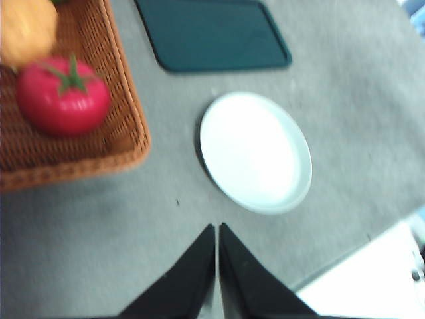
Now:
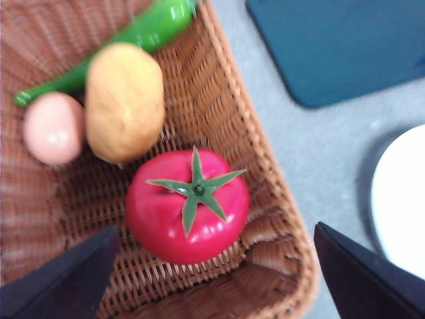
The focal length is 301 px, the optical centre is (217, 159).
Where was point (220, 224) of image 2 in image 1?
[84, 100]
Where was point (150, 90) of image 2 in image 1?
[46, 18]
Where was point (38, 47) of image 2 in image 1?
out of view
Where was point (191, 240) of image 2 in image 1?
[64, 108]
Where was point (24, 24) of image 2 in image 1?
out of view
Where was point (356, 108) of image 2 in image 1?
[203, 79]
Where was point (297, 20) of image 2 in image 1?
[170, 15]
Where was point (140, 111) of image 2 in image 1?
[36, 29]
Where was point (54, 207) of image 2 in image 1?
out of view
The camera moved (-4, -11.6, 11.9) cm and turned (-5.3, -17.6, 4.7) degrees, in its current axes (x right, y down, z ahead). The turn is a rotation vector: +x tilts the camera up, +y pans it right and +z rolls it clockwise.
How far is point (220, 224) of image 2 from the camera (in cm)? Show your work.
Match in image 1: (84, 100)
Lens distortion: small
Without the rotation = (84, 100) rotated by (5.3, 17.6, -4.7) degrees = (177, 83)
Parallax in y = 83 - 224 = -141 px
Pixels from centre = 83 - 159 = -76 px
Depth = (focal length * move down - pixels from centre * move ahead) / parallax = (301 * (-11.6) - (-76) * 11.9) / (-141) = (-3491.6 - (-904.4)) / (-141) = -2587.2 / (-141) = 18.3 cm
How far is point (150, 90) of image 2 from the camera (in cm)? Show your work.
Match in image 1: (46, 18)
Lens distortion: small
Without the rotation = (46, 18) rotated by (5.3, 17.6, -4.7) degrees = (138, 12)
Parallax in y = 12 - 90 = -78 px
Pixels from centre = 12 - 159 = -147 px
Depth = (focal length * move down - pixels from centre * move ahead) / parallax = (301 * (-11.6) - (-147) * 11.9) / (-78) = (-3491.6 - (-1749.3)) / (-78) = -1742.3 / (-78) = 22.3 cm
